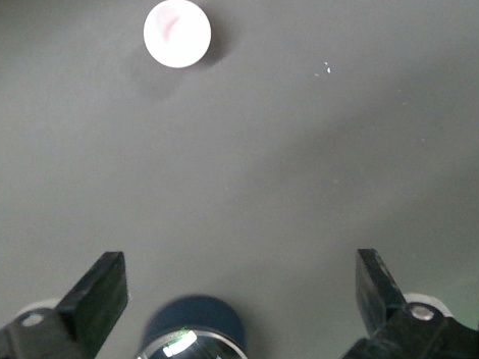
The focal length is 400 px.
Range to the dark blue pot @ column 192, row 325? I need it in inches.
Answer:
21.3 inches
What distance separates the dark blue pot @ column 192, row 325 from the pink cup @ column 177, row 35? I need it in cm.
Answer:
39.9 centimetres
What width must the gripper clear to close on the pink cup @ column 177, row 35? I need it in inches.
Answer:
3.1 inches
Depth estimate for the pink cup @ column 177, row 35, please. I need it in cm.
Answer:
53.5 centimetres
